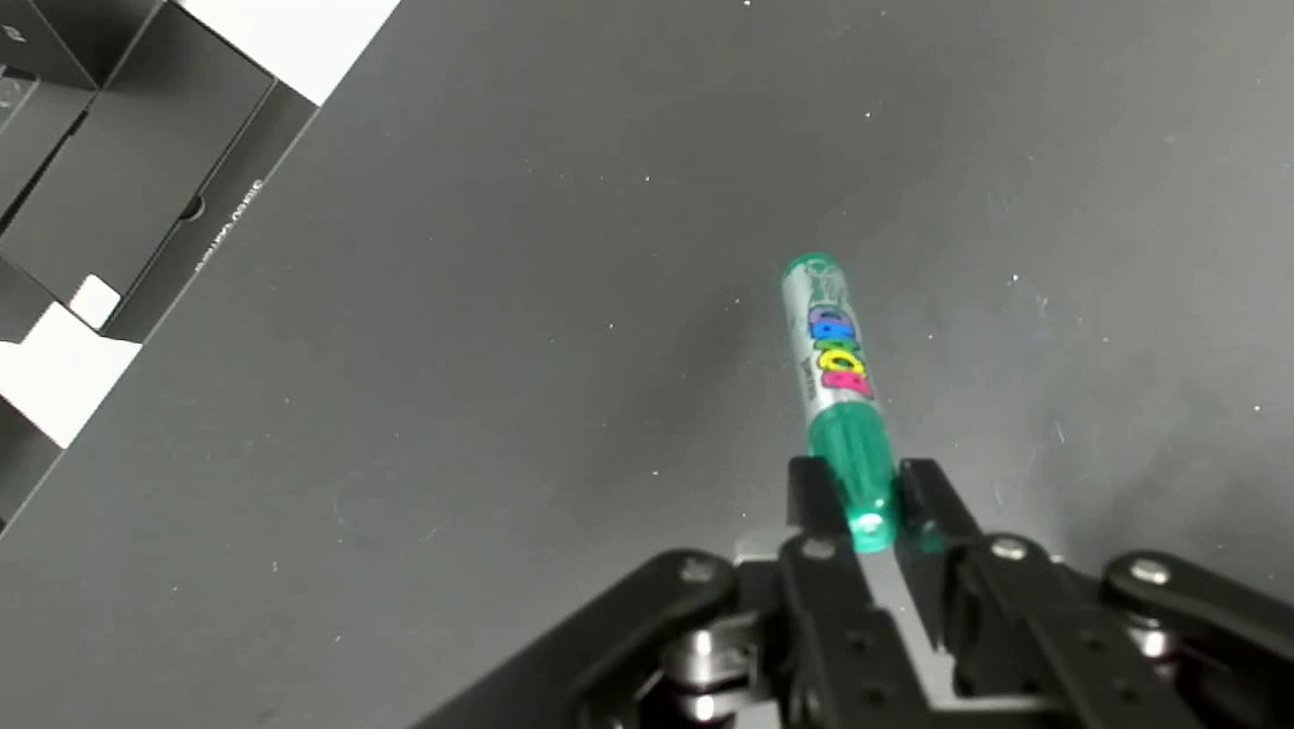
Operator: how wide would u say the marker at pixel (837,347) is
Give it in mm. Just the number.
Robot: 16
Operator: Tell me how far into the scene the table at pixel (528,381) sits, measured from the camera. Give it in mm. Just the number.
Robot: 367
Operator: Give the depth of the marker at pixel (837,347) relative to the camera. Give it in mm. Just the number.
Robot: 200
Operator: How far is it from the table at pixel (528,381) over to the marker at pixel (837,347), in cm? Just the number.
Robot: 20.0
